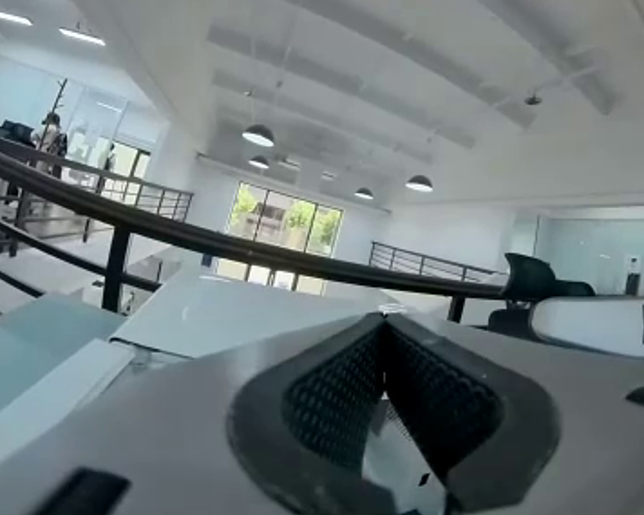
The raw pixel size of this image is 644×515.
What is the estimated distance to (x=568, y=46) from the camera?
1.65 m

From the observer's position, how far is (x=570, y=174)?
2.95 metres

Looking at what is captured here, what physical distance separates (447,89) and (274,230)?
4.32m

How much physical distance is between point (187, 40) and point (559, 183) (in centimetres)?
622.3

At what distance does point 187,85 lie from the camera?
4024 millimetres

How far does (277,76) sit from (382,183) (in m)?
3.29

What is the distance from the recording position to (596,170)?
2608mm

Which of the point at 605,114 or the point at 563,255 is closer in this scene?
the point at 605,114

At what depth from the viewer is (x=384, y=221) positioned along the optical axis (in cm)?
591.5

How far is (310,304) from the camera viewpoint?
0.46 m

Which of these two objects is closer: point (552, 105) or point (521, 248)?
point (552, 105)

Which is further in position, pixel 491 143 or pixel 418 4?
pixel 491 143

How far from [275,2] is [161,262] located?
16.963 ft

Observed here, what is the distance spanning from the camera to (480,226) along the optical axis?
4.48m

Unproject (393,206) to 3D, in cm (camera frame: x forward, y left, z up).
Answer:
(604.0, -162.1, 113.5)

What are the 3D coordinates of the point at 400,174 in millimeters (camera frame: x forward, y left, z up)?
(5969, -1810, 1919)

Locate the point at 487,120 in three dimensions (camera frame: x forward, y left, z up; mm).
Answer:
(3698, -2818, 2301)

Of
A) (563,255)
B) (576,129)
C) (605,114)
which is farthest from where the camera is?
(563,255)

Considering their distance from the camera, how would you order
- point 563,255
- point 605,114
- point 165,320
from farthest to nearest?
point 563,255 > point 605,114 > point 165,320

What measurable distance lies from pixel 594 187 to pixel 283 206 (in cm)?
573.8

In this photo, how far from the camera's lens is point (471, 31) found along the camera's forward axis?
212.1 cm

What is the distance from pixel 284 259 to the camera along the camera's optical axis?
1.00 metres

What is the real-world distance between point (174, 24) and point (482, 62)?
13.978ft
